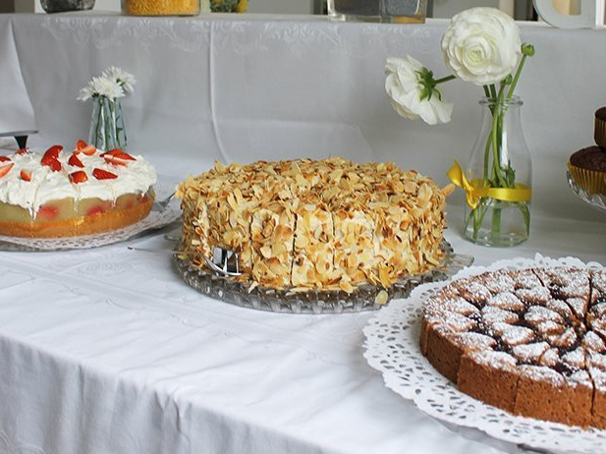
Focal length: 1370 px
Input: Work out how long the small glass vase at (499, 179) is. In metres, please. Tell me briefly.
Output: Around 0.17 m long.
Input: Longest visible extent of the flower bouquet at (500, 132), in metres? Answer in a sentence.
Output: I'd put the flower bouquet at (500, 132) at 0.28 m.
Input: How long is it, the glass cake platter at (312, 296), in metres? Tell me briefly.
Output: around 0.29 m
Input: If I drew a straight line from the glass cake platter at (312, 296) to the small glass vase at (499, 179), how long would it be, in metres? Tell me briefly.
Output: About 0.34 m, straight-line.
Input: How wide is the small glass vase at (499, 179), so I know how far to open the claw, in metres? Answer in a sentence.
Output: It's about 0.08 m across.
